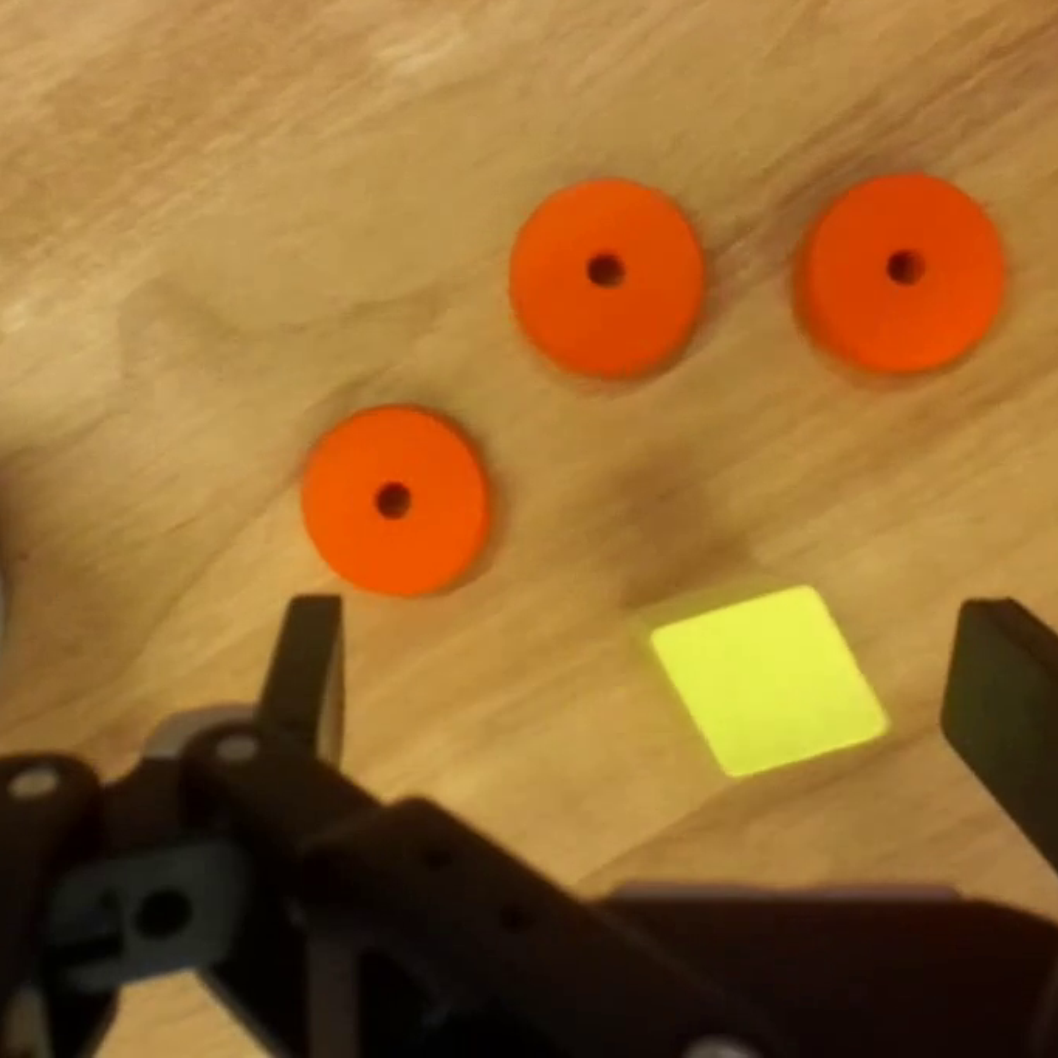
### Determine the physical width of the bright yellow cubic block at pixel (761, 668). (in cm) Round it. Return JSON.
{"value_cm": 3}

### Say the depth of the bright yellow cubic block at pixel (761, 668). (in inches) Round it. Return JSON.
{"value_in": 7}

